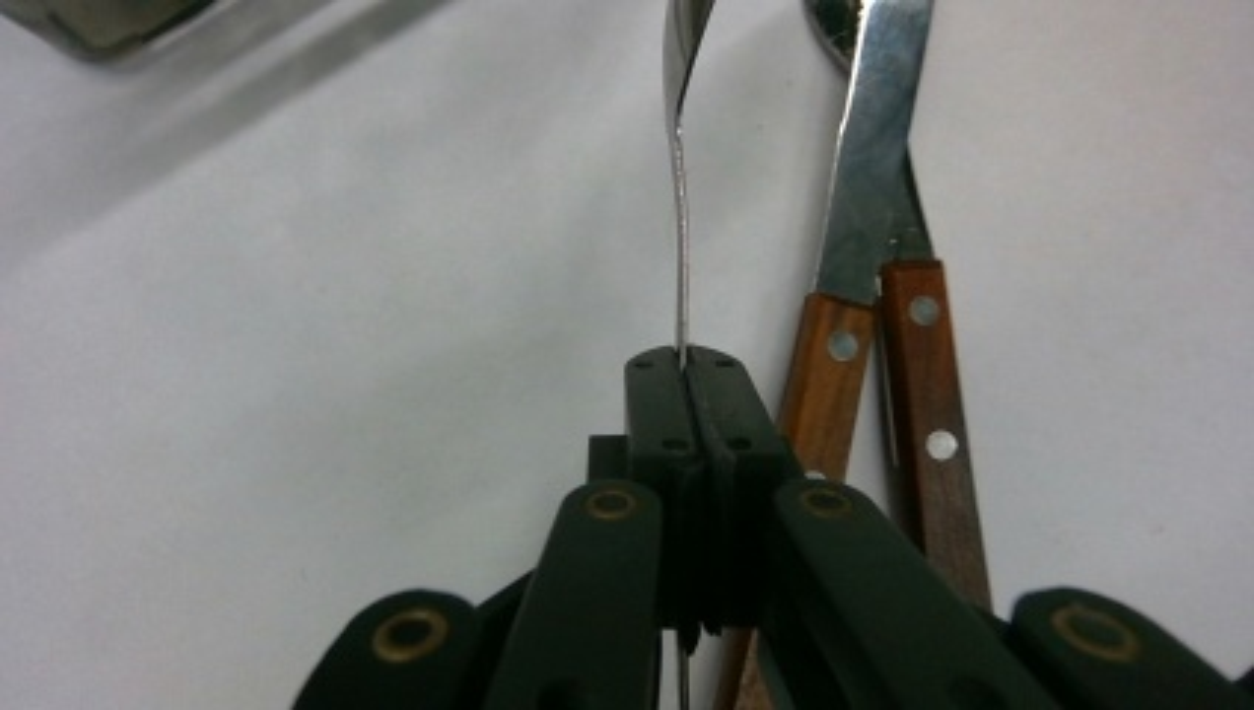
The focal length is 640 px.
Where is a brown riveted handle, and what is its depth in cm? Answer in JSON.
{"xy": [930, 424], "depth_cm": 12.6}
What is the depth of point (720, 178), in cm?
13.5
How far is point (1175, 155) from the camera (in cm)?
14.2
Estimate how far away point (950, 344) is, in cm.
12.7
